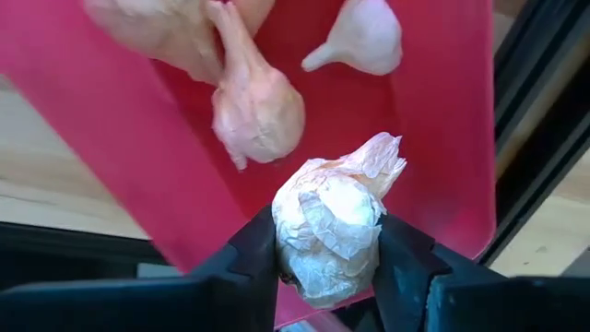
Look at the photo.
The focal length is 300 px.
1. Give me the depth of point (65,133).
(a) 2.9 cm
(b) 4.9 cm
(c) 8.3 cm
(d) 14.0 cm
(c)
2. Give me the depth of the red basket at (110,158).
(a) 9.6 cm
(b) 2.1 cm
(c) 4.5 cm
(a)
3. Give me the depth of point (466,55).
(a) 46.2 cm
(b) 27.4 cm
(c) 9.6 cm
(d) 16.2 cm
(c)
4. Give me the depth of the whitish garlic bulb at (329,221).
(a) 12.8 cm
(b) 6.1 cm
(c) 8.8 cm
(c)
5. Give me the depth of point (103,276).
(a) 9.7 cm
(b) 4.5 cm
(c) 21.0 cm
(c)
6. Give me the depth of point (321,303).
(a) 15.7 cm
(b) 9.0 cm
(b)
